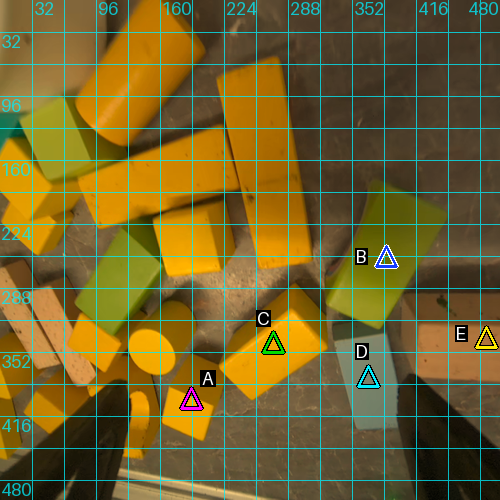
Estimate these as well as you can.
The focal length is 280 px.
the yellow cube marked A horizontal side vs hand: left
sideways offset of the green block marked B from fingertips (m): 0.05 to the right
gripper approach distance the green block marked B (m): 0.05
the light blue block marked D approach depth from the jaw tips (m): 0.05
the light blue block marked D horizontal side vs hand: right
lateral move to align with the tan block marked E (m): 0.10 to the right
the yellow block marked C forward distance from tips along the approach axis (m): 0.05
